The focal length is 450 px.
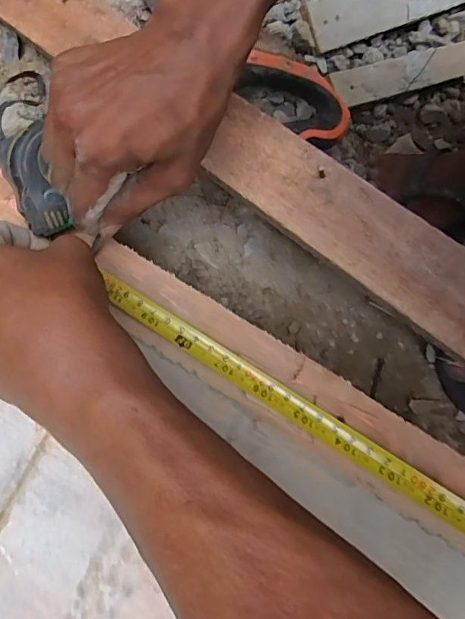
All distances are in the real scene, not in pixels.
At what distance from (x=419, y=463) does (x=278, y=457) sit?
0.08 m

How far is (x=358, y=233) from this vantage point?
0.32 meters

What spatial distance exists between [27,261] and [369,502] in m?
0.22

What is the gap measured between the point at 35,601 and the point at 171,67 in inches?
10.46

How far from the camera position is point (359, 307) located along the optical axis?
0.45 m

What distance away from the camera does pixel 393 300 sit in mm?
318

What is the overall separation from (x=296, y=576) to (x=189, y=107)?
17.9 centimetres

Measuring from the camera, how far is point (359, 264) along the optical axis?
318mm

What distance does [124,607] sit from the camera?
239 mm

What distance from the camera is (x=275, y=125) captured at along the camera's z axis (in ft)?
1.04

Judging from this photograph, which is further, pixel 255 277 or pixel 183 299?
pixel 255 277

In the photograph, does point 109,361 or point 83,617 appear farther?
point 83,617

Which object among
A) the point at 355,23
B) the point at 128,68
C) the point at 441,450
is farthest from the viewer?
the point at 355,23

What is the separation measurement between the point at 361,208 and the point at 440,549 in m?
0.20

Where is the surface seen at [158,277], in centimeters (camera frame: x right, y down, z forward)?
(-4.7, -2.1, 27.7)

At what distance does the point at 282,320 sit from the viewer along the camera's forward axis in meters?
0.40

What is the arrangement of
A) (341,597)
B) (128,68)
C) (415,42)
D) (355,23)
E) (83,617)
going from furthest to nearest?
1. (415,42)
2. (355,23)
3. (83,617)
4. (128,68)
5. (341,597)

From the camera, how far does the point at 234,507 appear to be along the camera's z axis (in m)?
0.15

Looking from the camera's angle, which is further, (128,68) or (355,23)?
(355,23)

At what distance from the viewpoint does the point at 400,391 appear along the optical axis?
435mm

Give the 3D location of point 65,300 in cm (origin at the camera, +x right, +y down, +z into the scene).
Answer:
(-6.7, -0.4, 17.6)

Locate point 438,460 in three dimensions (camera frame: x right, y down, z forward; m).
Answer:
(0.111, 0.081, 0.277)

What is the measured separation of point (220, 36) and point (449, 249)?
0.21 m
